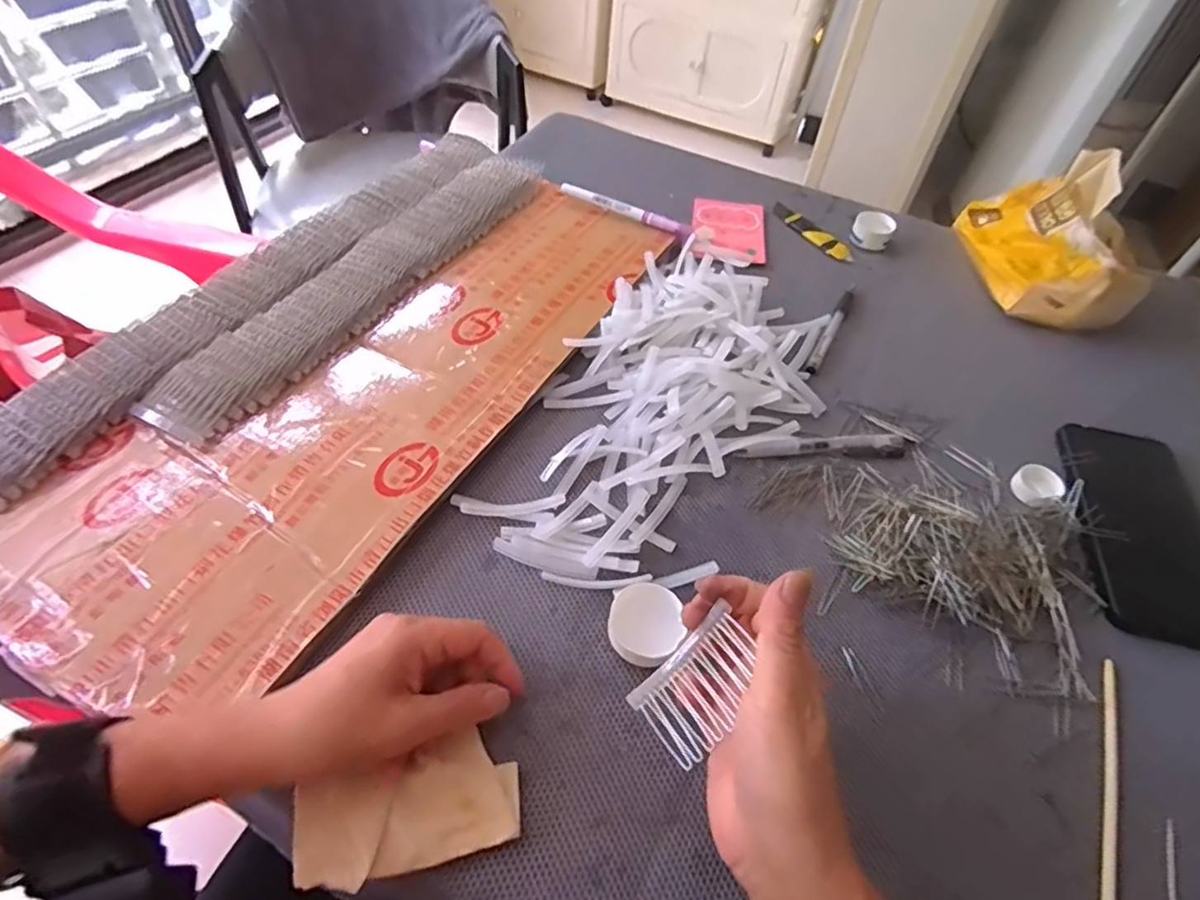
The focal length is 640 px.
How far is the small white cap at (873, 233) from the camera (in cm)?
62.8
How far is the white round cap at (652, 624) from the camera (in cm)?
36.1
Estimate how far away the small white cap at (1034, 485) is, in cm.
44.4
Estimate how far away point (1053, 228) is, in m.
0.511
